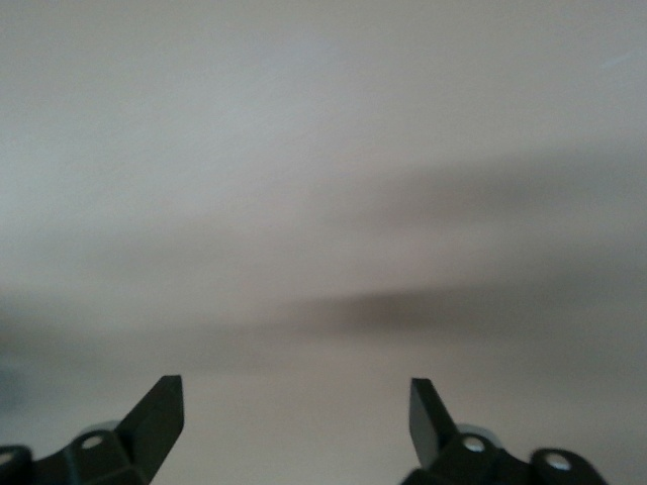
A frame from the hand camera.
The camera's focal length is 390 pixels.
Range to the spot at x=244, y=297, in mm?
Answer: 269
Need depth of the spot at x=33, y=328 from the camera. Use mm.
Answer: 301
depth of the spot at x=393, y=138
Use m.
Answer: 0.231
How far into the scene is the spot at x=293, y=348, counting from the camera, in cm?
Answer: 27.3
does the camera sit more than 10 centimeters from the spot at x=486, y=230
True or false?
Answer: true
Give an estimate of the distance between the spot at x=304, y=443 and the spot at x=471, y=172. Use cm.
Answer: 22.4
